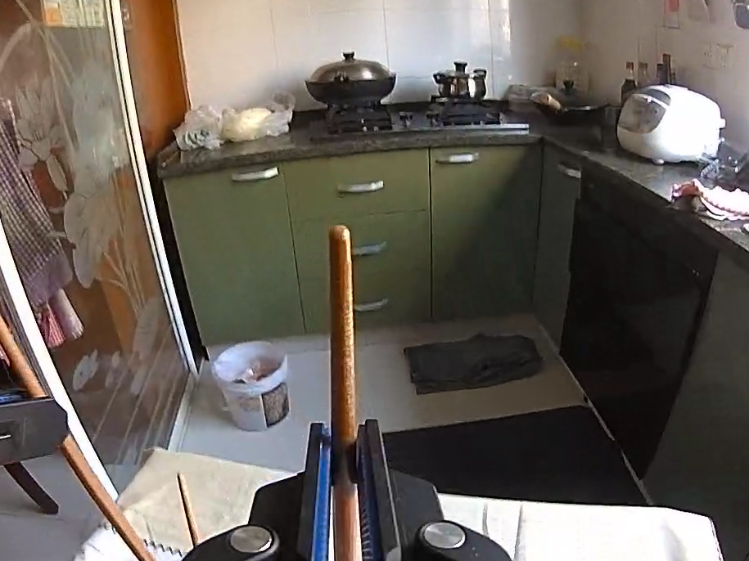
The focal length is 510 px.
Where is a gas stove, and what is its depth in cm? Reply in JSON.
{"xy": [414, 118], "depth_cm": 168.7}
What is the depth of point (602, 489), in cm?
119.0
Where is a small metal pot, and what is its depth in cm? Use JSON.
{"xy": [459, 81], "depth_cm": 167.4}
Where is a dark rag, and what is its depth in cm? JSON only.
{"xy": [476, 361], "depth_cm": 177.6}
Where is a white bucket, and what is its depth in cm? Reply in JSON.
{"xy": [252, 386], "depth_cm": 150.9}
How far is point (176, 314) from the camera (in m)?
1.72
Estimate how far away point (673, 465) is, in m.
0.98
